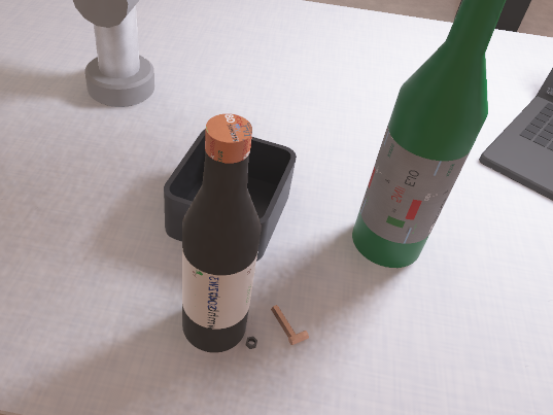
> Distance of the bottle near (220, 240) relative to the hex key near (287, 327)?
Options: 0.316 meters | 0.160 meters
0.160 meters
> how far away is point (202, 311) from the camera in this shot
Options: 0.444 meters | 1.320 meters | 0.766 meters | 2.277 meters
0.444 meters
> Straight-line distance, point (202, 311) to point (233, 126)?
Options: 0.095 meters | 0.172 meters
0.172 meters
> Of point (103, 53) and point (80, 50), which is a longer way from the camera?
Options: point (80, 50) | point (103, 53)
point (80, 50)
> which is nearer, the hex key near (287, 327) or point (261, 205)
Options: point (261, 205) | the hex key near (287, 327)
the hex key near (287, 327)
